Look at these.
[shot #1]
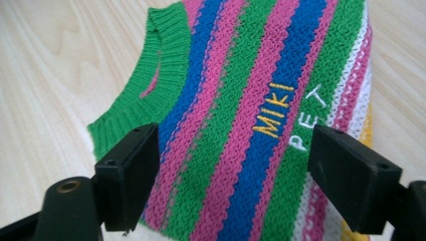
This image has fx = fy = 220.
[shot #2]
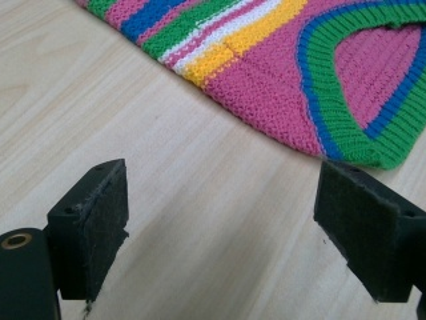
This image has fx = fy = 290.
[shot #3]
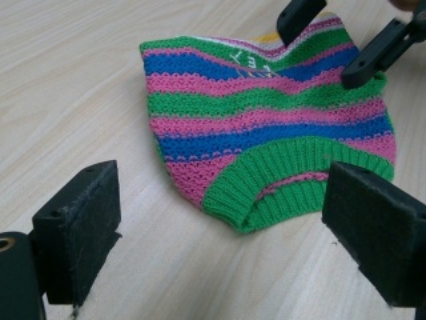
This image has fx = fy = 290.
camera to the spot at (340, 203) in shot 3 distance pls around 9.0 cm
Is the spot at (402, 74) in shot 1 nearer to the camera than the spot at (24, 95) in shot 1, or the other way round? the spot at (402, 74) in shot 1
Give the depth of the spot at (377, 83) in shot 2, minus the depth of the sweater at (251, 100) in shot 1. 4.5 cm
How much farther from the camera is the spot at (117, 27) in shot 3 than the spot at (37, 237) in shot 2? 19.1 cm
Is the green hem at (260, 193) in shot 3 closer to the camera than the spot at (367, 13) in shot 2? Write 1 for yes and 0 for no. 1
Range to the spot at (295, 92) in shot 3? around 20.8 cm
